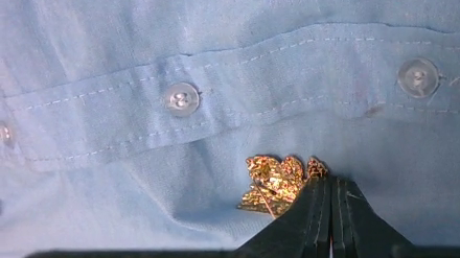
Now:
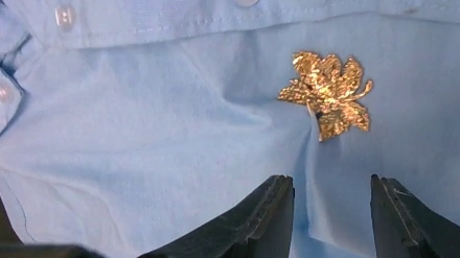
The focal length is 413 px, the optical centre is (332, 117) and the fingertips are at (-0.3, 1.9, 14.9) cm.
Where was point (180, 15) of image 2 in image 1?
[107, 137]
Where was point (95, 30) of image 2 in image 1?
[28, 155]
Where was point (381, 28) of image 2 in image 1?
[343, 128]
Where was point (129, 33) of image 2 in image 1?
[57, 161]
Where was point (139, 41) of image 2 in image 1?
[69, 168]
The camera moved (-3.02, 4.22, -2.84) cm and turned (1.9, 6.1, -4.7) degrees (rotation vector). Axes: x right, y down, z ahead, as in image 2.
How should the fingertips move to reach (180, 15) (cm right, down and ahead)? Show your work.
Match in image 1: (107, 137)
Lens distortion: small
With the camera's turn undone = (107, 137) rotated by (-1.9, -6.1, 4.7) degrees = (44, 131)
Disparity in x = 44 - 180 = -136 px
Pixels from centre = 44 - 332 = -288 px
Depth = (focal length · move right - pixels from centre · move ahead) / disparity = (413 · (-3.02) - (-288) · (-2.84)) / (-136) = (-1247.26 - 817.92) / (-136) = -2065.18 / (-136) = 15.2 cm
Right of the camera = (x - centre x) · depth / focal length = (180 - 332) · 15.2 / 413 = -5.6 cm
Down from the camera = (y - centre y) · depth / focal length = (15 - 117) · 15.2 / 413 = -3.8 cm
From the fingertips = (right, down, depth) - fingertips = (-5.6, -3.8, 15.2) - (-0.3, 1.9, 14.9) = (-5.3, -5.7, 0.3) cm
Between the fingers? no
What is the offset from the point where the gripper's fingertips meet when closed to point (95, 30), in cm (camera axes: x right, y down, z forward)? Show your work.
Match in image 1: (28, 155)
Lens distortion: small
With the camera's turn undone = (28, 155) rotated by (-1.9, -6.1, 4.7) degrees = (-50, 144)
Disparity in x = -50 - 95 = -145 px
Pixels from centre = -50 - 332 = -382 px
Depth = (focal length · move right - pixels from centre · move ahead) / disparity = (413 · (-3.02) - (-382) · (-2.84)) / (-145) = (-1247.26 - 1084.88) / (-145) = -2332.14 / (-145) = 16.1 cm
Right of the camera = (x - centre x) · depth / focal length = (95 - 332) · 16.1 / 413 = -9.2 cm
Down from the camera = (y - centre y) · depth / focal length = (30 - 117) · 16.1 / 413 = -3.4 cm
From the fingertips = (right, down, depth) - fingertips = (-9.2, -3.4, 16.1) - (-0.3, 1.9, 14.9) = (-8.9, -5.3, 1.2) cm
Between the fingers? no
